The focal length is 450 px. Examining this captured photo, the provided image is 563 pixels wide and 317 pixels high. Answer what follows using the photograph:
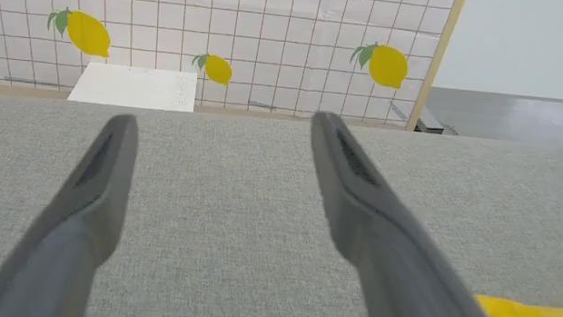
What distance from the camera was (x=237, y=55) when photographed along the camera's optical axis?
86.0cm

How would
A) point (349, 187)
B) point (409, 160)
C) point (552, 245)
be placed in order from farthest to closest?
point (409, 160) > point (552, 245) > point (349, 187)

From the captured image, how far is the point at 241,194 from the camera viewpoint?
0.995 feet

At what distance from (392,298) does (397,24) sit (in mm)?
851

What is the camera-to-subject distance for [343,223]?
0.098 metres

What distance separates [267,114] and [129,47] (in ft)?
1.046

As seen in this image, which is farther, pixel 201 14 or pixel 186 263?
pixel 201 14

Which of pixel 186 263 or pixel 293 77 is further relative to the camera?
pixel 293 77

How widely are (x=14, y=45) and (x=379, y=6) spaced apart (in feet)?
2.311

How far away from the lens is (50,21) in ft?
2.511

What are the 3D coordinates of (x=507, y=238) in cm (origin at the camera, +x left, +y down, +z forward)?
(-14.1, 4.9, 31.6)

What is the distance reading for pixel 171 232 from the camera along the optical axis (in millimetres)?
264

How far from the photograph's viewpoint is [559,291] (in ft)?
0.938

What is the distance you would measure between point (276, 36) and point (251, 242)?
641 mm

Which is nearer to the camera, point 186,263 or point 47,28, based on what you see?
point 186,263

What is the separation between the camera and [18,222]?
24.9 cm

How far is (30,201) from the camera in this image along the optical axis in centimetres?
26.3

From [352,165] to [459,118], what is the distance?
1.205 m

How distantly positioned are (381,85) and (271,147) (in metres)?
0.635

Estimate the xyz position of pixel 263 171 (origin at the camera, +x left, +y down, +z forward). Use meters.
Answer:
(0.014, 0.008, 0.329)

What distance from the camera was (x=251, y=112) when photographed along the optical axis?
93.6 centimetres

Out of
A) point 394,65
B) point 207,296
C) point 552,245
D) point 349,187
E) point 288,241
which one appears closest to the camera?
point 349,187

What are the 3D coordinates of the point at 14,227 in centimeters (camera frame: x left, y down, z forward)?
(15.4, 4.2, 24.5)
